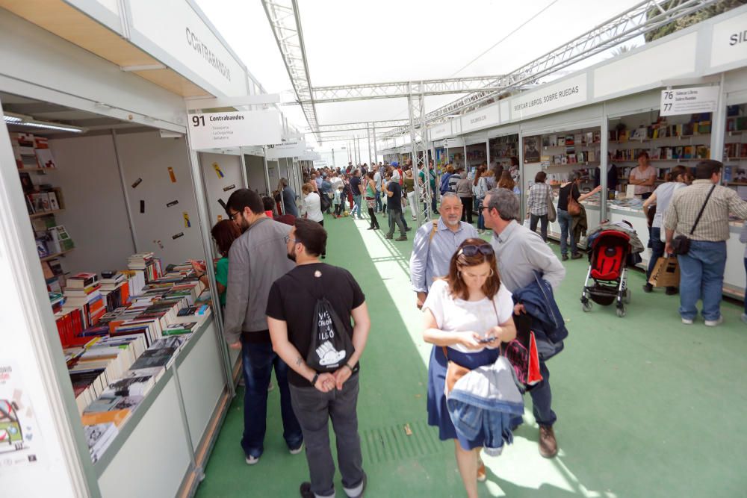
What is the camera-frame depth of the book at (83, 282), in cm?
304.9
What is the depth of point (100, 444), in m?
1.754
